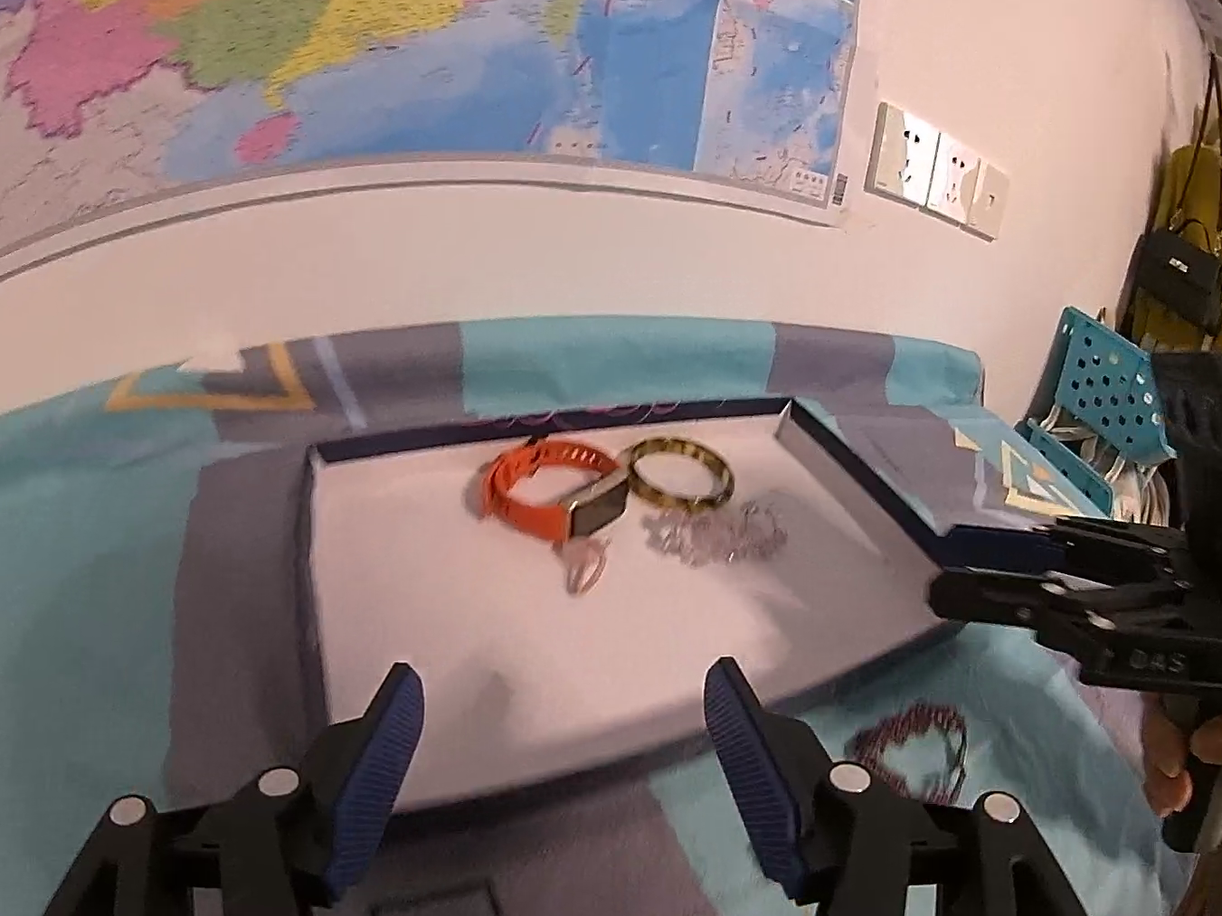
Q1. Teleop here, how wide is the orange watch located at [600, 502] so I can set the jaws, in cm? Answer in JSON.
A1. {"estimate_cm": 6.9}

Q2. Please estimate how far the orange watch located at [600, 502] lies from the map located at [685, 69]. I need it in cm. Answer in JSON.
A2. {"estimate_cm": 29.8}

